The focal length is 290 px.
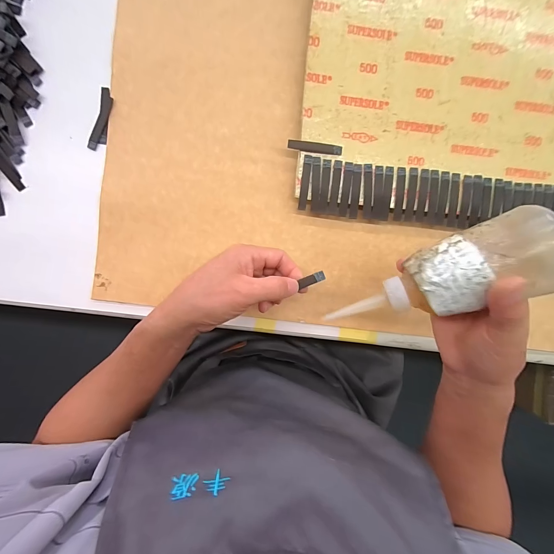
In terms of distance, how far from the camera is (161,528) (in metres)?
0.179

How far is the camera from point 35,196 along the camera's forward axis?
33.9 centimetres

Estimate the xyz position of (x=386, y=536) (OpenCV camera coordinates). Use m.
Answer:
(0.074, 0.175, 0.196)

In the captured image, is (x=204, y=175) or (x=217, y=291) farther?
(x=204, y=175)

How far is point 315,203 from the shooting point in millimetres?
330

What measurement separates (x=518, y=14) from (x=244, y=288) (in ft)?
1.371

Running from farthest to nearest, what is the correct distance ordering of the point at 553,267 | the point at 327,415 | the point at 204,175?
the point at 204,175
the point at 327,415
the point at 553,267

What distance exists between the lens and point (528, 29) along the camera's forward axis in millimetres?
315

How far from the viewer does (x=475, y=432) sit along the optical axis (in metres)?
0.266

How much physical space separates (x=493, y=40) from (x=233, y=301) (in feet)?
1.302

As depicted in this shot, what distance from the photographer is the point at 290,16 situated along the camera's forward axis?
0.325m

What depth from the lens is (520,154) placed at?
330 millimetres

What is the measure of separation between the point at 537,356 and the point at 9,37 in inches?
27.37

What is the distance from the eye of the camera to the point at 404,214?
0.331 m

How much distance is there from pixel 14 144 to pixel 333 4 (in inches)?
14.97

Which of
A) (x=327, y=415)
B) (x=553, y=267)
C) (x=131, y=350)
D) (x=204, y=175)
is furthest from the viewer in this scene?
(x=204, y=175)

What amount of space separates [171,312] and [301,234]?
0.174 metres

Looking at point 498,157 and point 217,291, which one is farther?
point 498,157

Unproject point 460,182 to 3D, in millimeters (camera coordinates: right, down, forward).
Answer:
(208, -107, 330)

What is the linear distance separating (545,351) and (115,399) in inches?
19.37

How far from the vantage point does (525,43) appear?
12.45 inches

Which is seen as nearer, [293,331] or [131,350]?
[131,350]

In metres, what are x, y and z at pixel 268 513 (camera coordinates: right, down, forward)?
(-0.005, 0.154, 0.189)
